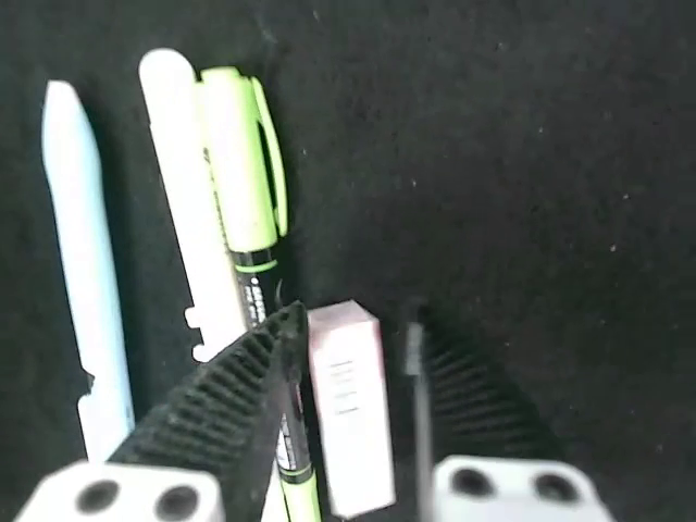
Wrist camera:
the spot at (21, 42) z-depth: 12 centimeters
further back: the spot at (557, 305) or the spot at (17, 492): the spot at (17, 492)
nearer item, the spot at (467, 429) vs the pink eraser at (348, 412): the spot at (467, 429)
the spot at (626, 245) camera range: 14 centimeters
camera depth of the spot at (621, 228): 14 centimeters
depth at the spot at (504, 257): 14 centimeters
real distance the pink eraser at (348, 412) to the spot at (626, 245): 9 centimeters
